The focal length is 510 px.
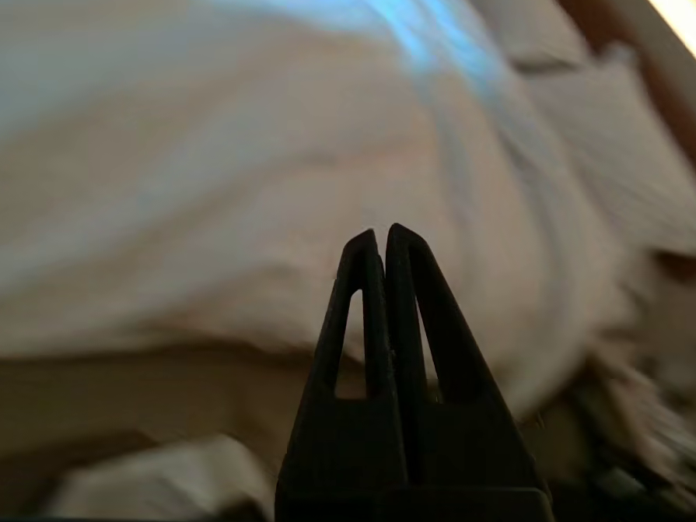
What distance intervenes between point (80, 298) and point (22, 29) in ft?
0.713

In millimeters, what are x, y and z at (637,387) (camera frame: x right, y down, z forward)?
(703, 308, 1226)

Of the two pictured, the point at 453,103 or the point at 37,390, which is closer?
the point at 37,390

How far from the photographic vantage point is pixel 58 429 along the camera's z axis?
82.2cm

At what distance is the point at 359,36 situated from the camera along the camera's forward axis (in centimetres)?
89.4

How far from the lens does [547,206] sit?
1052 mm

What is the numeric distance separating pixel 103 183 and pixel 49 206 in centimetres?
4.6

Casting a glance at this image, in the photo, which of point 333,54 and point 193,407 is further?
point 193,407

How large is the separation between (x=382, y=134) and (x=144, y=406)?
66.0 cm

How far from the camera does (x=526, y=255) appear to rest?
98.5 centimetres

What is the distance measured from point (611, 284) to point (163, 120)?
1162mm

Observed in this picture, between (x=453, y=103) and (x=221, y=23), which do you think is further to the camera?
(x=453, y=103)

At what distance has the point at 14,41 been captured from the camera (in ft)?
1.244

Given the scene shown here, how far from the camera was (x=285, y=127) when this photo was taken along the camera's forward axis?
567 millimetres

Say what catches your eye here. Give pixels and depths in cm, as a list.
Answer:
- duvet (188, 198): 46.2 cm

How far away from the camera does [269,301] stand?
0.539 meters

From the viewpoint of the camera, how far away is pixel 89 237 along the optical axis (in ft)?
1.359

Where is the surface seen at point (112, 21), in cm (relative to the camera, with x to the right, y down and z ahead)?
(-21.6, -22.0, 46.1)
